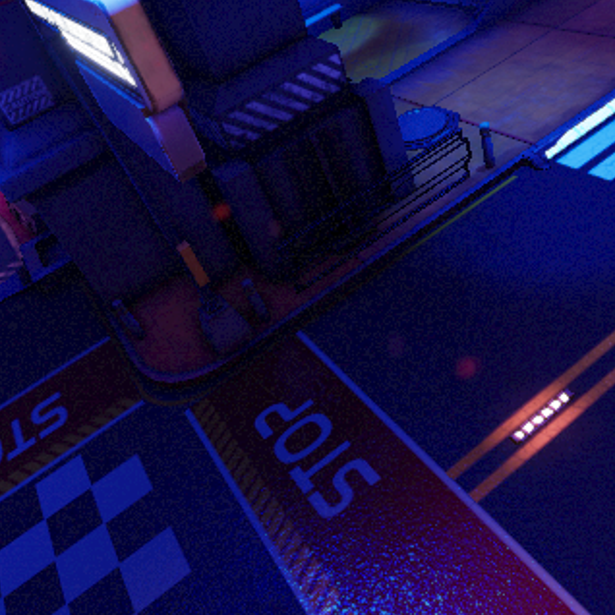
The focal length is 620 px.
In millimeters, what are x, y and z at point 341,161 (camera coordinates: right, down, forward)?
(725, -3086, 12816)

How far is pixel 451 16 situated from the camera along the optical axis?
20.7 metres

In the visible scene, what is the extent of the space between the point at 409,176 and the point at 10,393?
33.2 ft

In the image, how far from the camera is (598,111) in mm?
14082

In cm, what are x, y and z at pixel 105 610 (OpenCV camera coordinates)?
(-297, 444, 947)

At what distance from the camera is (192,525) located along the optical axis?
10009 mm

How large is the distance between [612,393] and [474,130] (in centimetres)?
833

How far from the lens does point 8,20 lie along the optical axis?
11.3 m

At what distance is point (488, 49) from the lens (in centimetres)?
1819

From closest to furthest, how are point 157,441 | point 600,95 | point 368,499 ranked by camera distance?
point 368,499, point 157,441, point 600,95

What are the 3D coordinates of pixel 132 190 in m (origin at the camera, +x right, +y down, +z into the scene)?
(-3.78, -2.57, 13.46)

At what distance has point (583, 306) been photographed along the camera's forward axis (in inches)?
411

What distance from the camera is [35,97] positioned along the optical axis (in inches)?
475

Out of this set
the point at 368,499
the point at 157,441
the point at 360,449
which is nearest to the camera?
the point at 368,499

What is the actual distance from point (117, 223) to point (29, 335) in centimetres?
409

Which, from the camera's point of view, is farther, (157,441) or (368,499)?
(157,441)

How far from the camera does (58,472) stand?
11804mm

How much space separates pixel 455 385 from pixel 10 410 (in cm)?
947

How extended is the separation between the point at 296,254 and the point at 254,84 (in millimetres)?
3395

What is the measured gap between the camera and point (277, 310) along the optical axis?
12.7 meters

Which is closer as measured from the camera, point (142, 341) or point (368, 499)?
point (368, 499)

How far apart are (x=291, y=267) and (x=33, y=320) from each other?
7.15m

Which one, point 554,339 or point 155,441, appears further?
point 155,441
